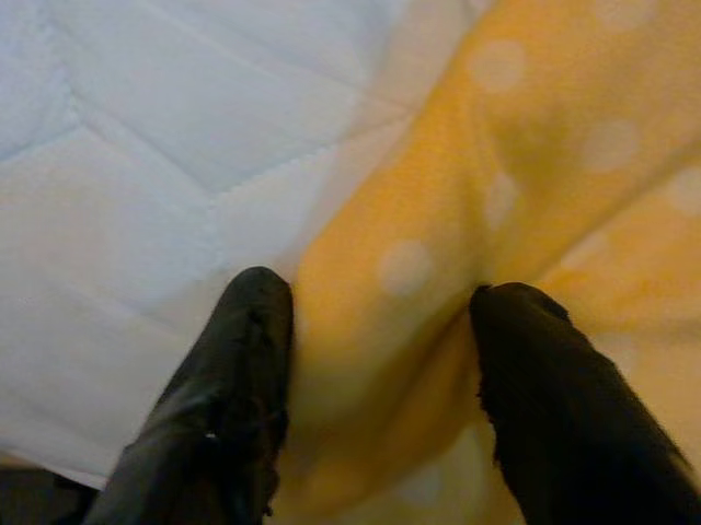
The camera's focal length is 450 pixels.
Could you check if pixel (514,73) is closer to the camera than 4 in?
yes

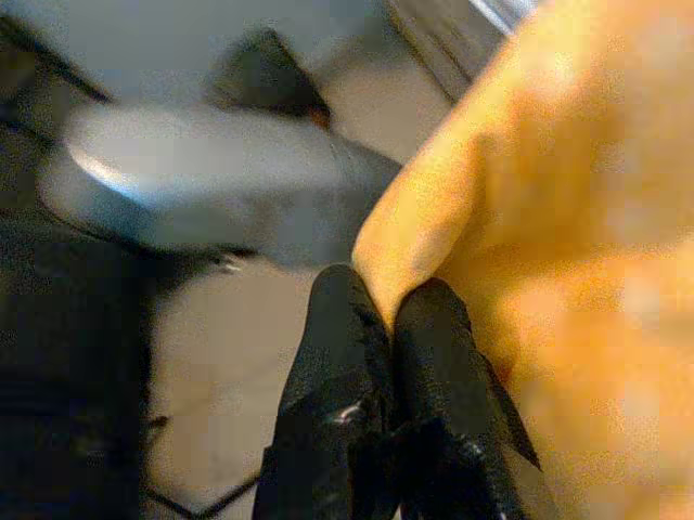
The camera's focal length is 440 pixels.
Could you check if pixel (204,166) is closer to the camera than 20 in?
yes

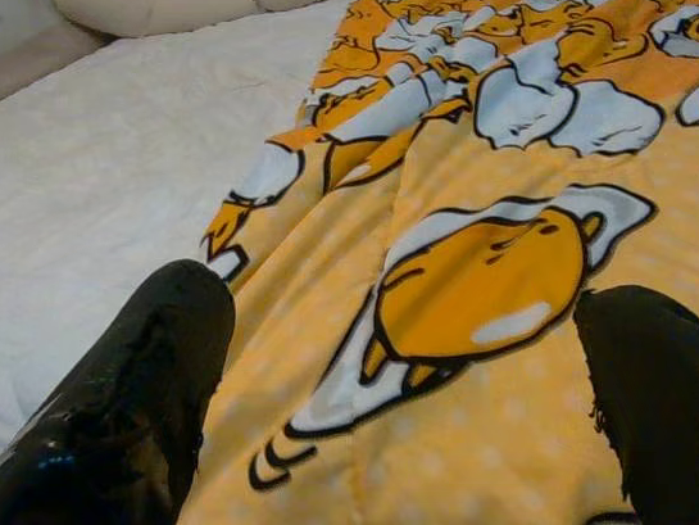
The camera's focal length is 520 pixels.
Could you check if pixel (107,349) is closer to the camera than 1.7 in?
no

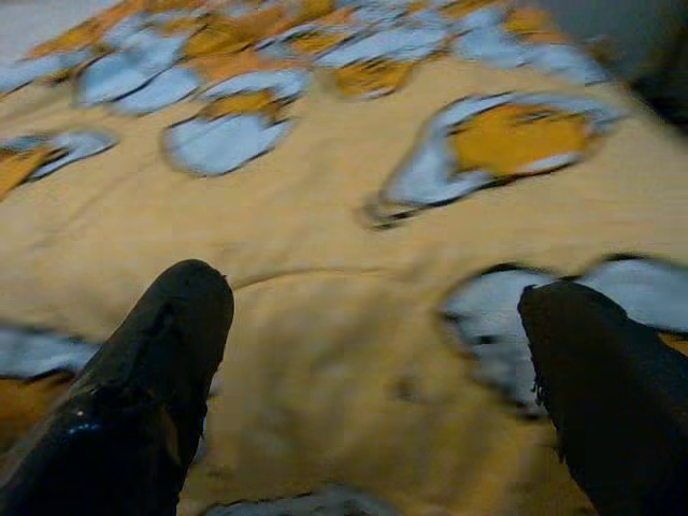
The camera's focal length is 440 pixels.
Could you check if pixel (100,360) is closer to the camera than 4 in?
yes

